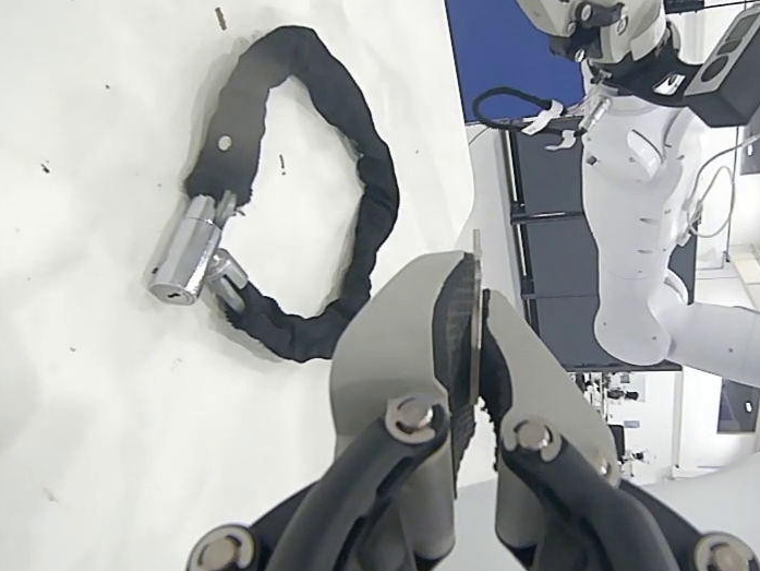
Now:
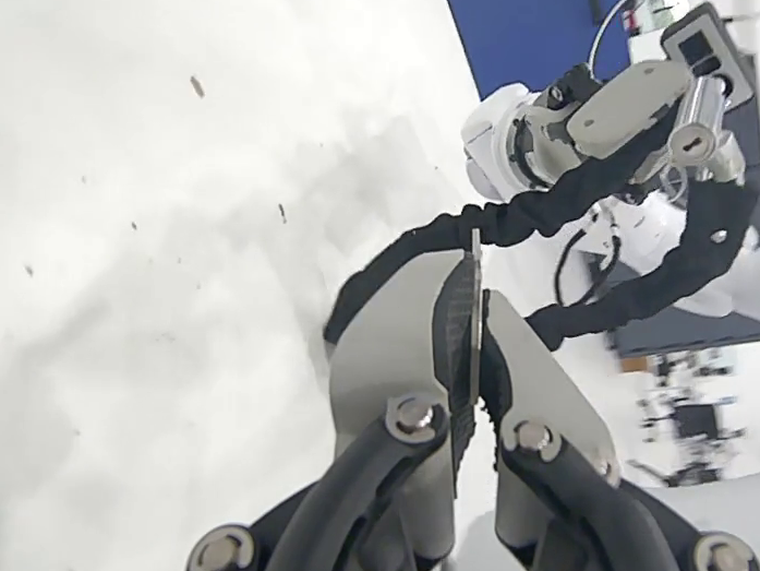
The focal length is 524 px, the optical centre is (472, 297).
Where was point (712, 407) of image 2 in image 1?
[620, 429]
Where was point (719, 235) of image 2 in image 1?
moved
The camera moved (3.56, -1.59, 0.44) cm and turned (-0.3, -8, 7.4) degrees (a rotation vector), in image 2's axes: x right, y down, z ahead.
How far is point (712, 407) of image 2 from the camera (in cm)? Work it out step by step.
In image 1: (620, 429)
Lens distortion: small
Without the rotation = (620, 429) rotated by (0.3, 8, -7.4) degrees = (719, 407)
Shift in x = 719 - 712 = 7 px, too small to triangulate
Depth ≈ 699.5 cm
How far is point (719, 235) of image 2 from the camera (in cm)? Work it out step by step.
In image 1: it moved, so can't triangulate
Depth ≈ 24.2 cm
